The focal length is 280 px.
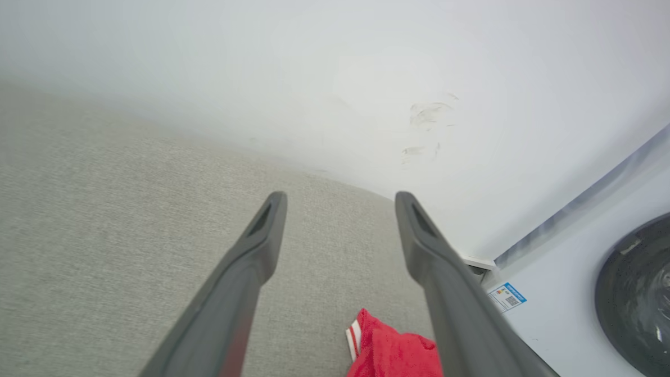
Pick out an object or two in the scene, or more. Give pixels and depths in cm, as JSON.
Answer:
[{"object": "red shirt", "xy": [395, 360], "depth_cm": 23.6}]

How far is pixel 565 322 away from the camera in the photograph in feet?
2.404

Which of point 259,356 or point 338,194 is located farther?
point 338,194

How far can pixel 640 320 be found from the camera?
0.595 metres

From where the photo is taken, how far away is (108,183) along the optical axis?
0.289 m

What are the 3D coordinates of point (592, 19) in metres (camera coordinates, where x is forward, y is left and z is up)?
(0.468, -0.470, 0.309)

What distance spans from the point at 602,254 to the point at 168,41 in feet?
3.428

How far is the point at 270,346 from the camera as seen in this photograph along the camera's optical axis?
0.243 metres

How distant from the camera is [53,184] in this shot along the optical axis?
0.262 metres

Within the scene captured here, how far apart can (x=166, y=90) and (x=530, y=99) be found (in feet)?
2.438

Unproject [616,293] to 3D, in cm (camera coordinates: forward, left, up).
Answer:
(61.9, -66.7, -25.0)

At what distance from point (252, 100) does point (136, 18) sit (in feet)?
0.749

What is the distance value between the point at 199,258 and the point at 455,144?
1.885 feet

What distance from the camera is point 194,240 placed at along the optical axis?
282 millimetres

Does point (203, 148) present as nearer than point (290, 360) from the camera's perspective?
No

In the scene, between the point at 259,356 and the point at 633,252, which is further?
the point at 633,252

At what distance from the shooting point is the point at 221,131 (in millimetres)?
589

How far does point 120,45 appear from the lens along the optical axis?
0.476m
